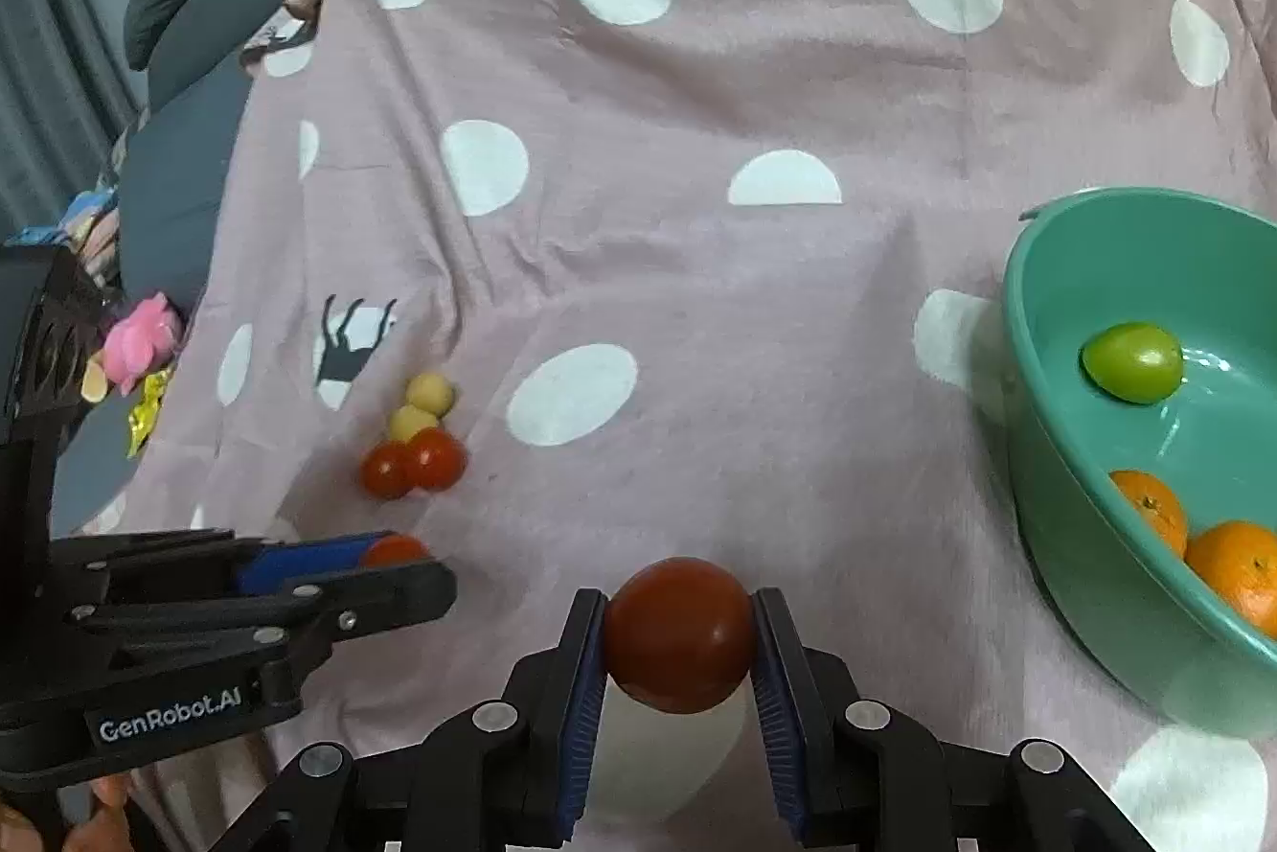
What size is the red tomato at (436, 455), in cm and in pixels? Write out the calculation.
Actual span ≈ 2.9 cm
Endpoints: (436, 427), (436, 490)
Apparent span = 490 - 427 = 63 px
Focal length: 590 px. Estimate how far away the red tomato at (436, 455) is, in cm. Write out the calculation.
Depth = focal length × actual span / apparent span = 590 × 2.9 / 63 = 27.2 cm
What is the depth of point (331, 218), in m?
0.339
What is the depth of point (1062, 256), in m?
0.170
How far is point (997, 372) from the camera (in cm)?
18.9
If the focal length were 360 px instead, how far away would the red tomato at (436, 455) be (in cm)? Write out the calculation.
Depth = focal length × actual span / apparent span = 360 × 2.9 / 63 = 16.6 cm
